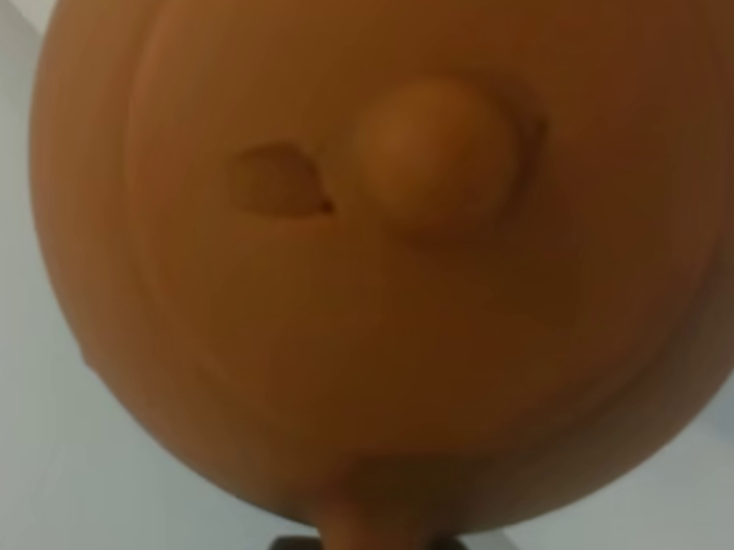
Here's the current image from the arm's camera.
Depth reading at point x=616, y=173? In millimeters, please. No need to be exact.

91

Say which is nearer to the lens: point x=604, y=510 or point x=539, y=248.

point x=539, y=248

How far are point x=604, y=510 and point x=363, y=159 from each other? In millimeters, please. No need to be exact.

222

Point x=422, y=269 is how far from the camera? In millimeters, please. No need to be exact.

90

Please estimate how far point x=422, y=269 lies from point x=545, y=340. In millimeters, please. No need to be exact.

14

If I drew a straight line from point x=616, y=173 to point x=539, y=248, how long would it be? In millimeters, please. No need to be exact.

9

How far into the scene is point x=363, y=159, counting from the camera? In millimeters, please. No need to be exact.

87

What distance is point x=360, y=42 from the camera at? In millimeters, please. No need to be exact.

86

